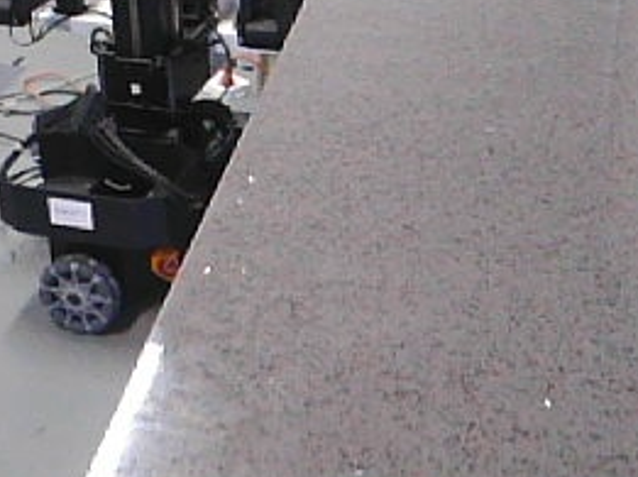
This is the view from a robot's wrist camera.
Tell me how far into the scene the speckled grey countertop near (563, 135) sits, measured from the camera. Give it in inches. Leave out the unit.
35.0
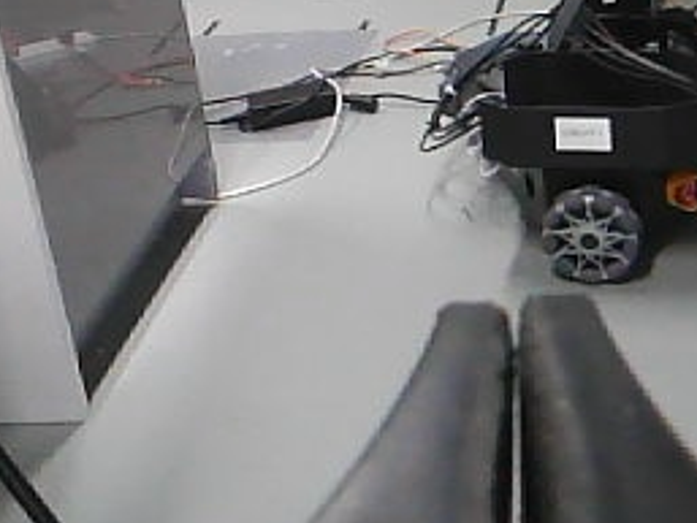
Tell me how far into the scene point (665, 58) sits, measured from the camera. Give it in inches. Leave out the unit.
79.8
